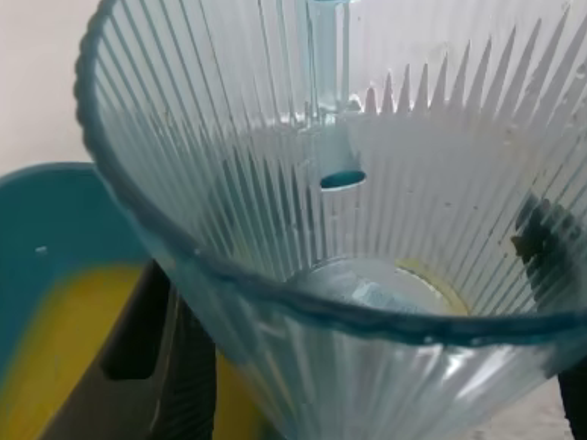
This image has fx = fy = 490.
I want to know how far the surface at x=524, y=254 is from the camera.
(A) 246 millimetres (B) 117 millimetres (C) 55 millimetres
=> B
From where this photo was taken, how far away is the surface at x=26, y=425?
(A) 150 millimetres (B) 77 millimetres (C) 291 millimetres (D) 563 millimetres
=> C
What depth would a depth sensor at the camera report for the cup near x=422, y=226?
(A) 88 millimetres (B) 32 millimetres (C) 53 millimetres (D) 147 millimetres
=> D
